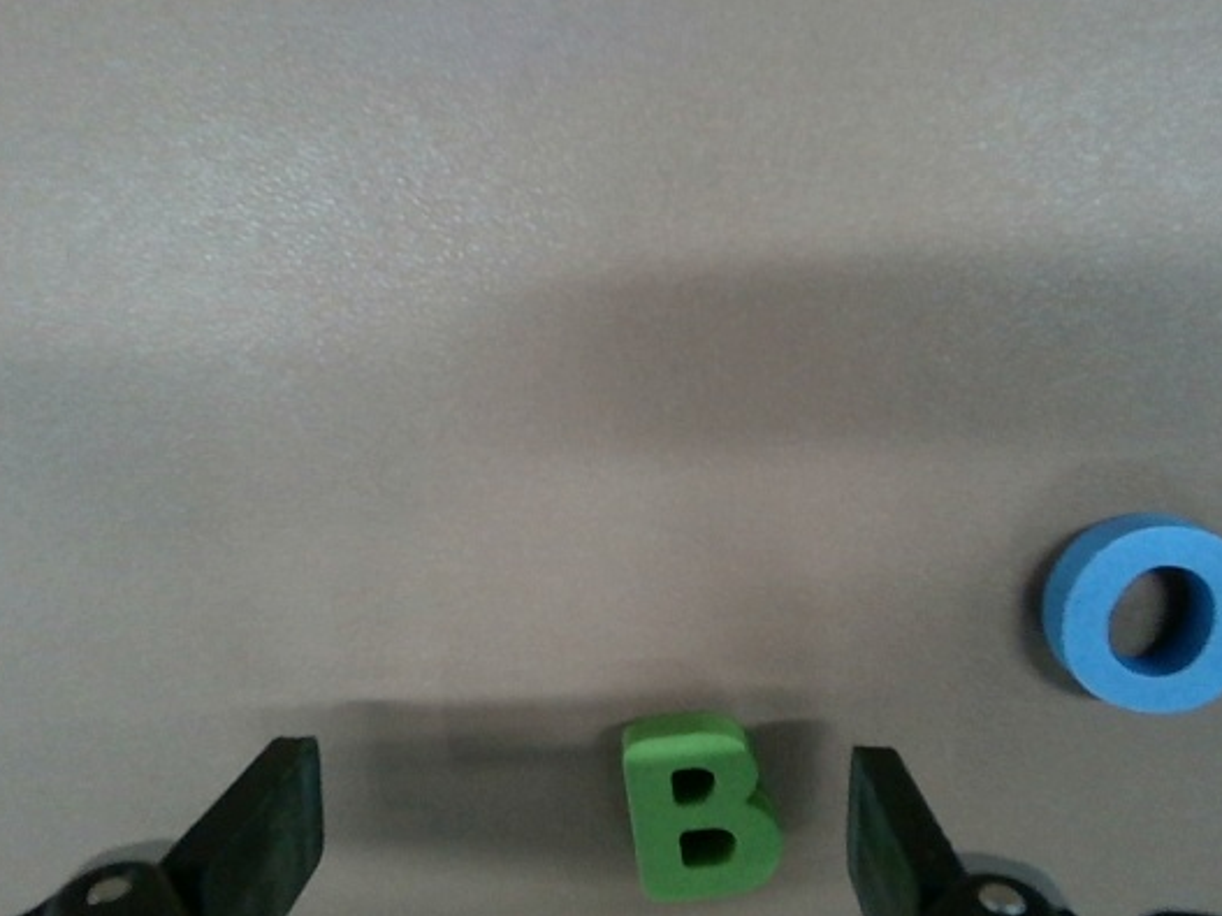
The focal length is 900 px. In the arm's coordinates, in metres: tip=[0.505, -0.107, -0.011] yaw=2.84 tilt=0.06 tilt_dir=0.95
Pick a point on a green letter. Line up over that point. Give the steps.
Green letter: pixel (706, 826)
Where the gripper would land: (586, 788)
Gap right in the picture: about 0.021 m
Gap up in the picture: about -0.001 m
Picture right, in the arm's axes = (cos(yaw), sin(yaw)) = (cos(2.84), sin(2.84)) = (-0.955, 0.297)
Picture up, in the arm's axes = (-sin(yaw), cos(yaw)) = (-0.297, -0.955)
Move = gap right * picture right + gap up * picture up = 0.021 * (-0.955, 0.297) + (-0.001) * (-0.297, -0.955) = (-0.020, 0.007) m
Target = tip + move = (0.505, -0.107) + (-0.020, 0.007) = (0.485, -0.100) m
Distance to move = sqrt((-0.020)^2 + 0.007^2) = 0.021 m
Already lined up (within 0.02 m)? 0.021 >= 0.02, so no
